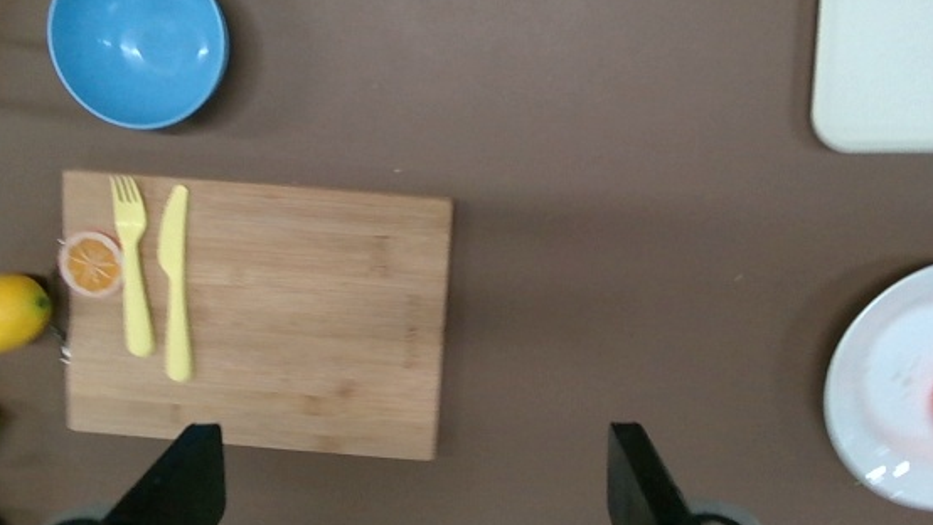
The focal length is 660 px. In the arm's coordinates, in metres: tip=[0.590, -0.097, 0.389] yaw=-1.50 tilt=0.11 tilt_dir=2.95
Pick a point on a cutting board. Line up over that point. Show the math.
Cutting board: at (315, 285)
Going straight down, the gripper lands at: (459, 172)
Offset right in the image ≈ -0.125 m
Offset up in the image ≈ -0.094 m
Image right, in the arm's axes = (cos(yaw), sin(yaw)) = (cos(-1.50), sin(-1.50)) = (0.071, -0.997)
Image up, in the arm's axes = (-sin(yaw), cos(yaw)) = (0.997, 0.071)
Move = offset right × image right + offset up × image up = -0.125 × (0.071, -0.997) + (-0.094) × (0.997, 0.071) = (-0.103, 0.118) m
Target = tip + move = (0.590, -0.097) + (-0.103, 0.118) = (0.487, 0.021) m
Length of the move = √((-0.103)² + 0.118²) = 0.157 m
Lined up to begin with (within 0.02 m)? 0.157 ≥ 0.02, so no
